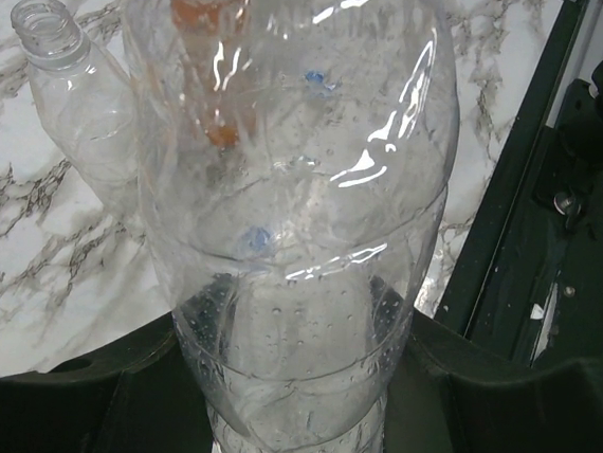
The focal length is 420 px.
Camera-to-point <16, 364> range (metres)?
approximately 0.336 m

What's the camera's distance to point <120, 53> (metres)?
approximately 0.467 m

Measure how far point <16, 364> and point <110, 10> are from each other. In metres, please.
approximately 0.394 m

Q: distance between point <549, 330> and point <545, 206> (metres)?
approximately 0.137 m

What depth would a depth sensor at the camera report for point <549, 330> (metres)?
approximately 0.384 m

